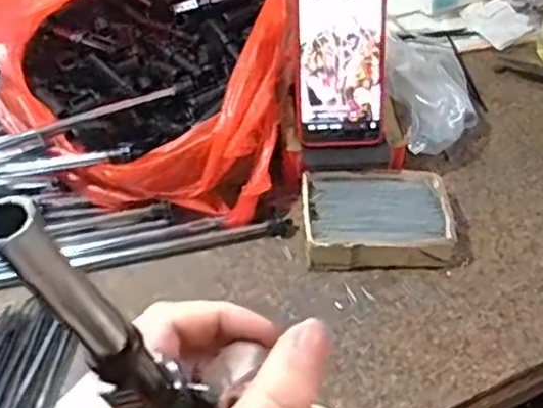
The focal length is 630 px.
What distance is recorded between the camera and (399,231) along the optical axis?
1.812 feet

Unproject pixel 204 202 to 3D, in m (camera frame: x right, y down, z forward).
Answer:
(-0.059, -0.001, 0.578)

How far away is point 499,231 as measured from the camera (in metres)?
0.581

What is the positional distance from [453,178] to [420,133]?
0.059 metres

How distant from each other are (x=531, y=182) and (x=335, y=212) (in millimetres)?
222

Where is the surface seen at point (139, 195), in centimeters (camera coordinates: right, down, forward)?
(-11.2, -0.8, 56.2)

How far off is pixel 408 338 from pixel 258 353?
328mm

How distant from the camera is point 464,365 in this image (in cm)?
48.9

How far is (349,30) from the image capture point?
1.746 ft

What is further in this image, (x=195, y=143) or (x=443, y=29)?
(x=443, y=29)

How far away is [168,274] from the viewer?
21.68 inches

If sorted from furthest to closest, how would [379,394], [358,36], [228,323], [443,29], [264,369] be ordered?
[443,29], [358,36], [379,394], [228,323], [264,369]

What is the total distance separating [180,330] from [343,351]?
30.7 cm

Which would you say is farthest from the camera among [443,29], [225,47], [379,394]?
[443,29]

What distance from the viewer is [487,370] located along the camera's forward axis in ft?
1.593

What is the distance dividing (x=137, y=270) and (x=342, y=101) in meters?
0.226

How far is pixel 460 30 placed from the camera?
779 mm

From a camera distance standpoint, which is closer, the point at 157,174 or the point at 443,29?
the point at 157,174

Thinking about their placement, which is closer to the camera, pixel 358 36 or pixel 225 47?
pixel 358 36

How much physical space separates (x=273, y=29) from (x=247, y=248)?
197 mm

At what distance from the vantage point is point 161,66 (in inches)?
23.68

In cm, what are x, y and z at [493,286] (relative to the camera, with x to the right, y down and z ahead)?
(19.4, 7.3, 53.8)

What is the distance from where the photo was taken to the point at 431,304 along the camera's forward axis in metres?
0.528
